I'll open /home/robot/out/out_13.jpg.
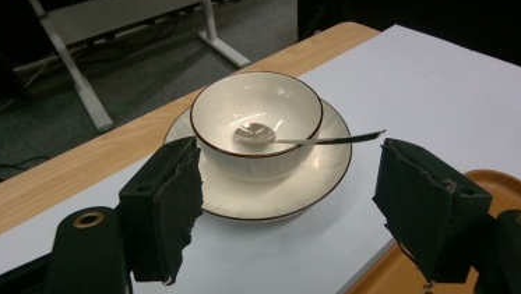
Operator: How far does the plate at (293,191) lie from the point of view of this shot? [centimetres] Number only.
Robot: 28
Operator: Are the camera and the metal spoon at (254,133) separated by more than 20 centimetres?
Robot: Yes
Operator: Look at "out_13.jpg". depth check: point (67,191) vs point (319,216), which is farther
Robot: point (67,191)
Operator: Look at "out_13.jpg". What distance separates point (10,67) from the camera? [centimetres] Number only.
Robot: 123
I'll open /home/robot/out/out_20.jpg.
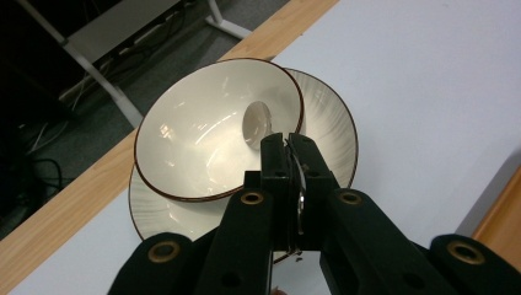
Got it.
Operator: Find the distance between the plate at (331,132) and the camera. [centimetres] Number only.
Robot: 20
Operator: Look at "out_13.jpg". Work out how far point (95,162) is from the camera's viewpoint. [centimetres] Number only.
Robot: 36
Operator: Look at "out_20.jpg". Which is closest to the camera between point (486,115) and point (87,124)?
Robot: point (486,115)
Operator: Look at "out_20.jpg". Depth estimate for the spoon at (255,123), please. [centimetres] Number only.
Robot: 20
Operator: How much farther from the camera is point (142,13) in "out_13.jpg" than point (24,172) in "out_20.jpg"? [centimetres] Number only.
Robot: 26
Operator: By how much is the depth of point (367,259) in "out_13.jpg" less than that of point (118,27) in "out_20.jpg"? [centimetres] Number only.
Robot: 113
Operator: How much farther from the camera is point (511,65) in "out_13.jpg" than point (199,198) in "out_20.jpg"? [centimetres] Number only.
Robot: 27
